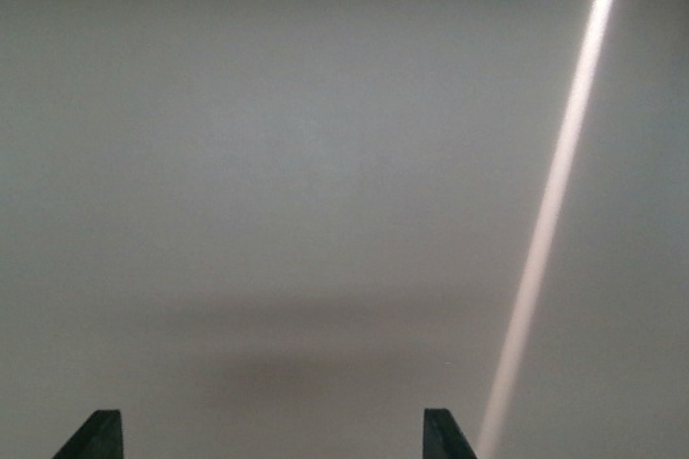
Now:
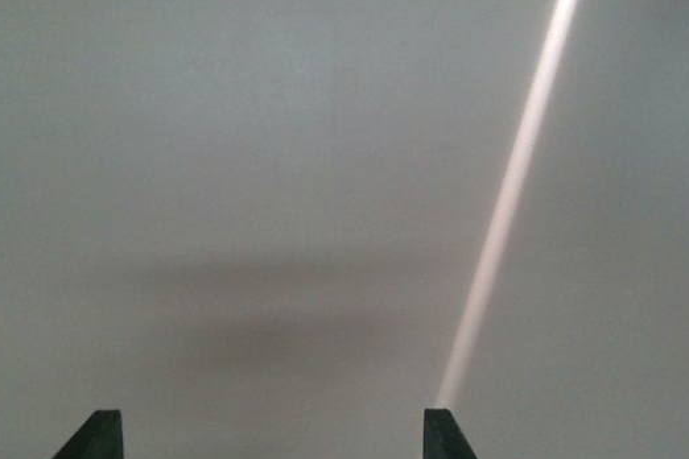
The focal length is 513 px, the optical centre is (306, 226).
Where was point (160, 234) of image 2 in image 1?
[201, 316]
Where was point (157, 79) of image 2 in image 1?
[202, 176]
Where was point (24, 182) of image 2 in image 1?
[80, 268]
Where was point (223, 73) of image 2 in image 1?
[261, 169]
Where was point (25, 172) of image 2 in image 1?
[82, 259]
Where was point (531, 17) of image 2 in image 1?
[546, 115]
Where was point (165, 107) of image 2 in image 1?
[209, 200]
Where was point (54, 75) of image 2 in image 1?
[111, 173]
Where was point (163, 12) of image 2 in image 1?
[208, 117]
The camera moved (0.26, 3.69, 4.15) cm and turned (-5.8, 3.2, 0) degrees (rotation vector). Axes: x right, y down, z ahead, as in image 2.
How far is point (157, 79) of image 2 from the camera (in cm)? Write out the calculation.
Match in image 1: (202, 176)
Lens distortion: small
Corrected for the turn = (202, 176) rotated by (5.8, -3.2, 0) degrees = (170, 122)
Parallax in y = 122 − 79 = 43 px
Pixels from centre = 122 − 226 = -104 px
Depth = (focal length × move down − pixels from centre × move ahead) / parallax = (513 × 3.69 − (-104) × 4.15) / 43 = (1892.97 − (-431.6)) / 43 = 2324.57 / 43 = 54.1 cm
